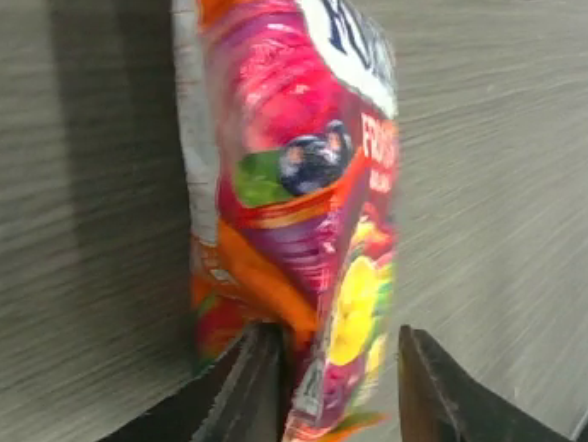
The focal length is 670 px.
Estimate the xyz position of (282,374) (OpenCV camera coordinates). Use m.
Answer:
(-0.002, 0.033, 0.142)

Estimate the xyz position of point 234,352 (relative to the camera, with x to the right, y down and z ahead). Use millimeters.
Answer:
(-11, 24, 124)

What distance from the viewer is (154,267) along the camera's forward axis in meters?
0.186

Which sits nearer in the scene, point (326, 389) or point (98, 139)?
point (326, 389)

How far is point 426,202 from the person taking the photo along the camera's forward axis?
31.1cm

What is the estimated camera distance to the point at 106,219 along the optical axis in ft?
0.571

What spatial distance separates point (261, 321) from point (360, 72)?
0.062 m

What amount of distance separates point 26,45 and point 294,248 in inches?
3.03

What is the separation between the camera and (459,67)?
334 mm

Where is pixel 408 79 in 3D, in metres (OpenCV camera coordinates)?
(0.050, -0.062, 0.294)

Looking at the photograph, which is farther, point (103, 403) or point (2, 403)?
point (103, 403)

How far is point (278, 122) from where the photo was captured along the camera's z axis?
135 millimetres

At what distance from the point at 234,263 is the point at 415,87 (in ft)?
0.602

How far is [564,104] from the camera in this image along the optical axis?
0.477 m

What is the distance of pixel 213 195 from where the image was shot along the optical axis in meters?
0.142

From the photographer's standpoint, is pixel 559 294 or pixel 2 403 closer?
pixel 2 403

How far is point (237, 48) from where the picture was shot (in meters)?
0.134

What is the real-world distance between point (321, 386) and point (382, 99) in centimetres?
7.3

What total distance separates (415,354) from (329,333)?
0.026 m

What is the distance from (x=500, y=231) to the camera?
1.263ft

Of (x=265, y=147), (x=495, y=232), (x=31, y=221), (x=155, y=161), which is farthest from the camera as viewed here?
(x=495, y=232)

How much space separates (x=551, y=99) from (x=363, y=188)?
346 mm

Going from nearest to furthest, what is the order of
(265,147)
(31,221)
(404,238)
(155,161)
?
(265,147), (31,221), (155,161), (404,238)
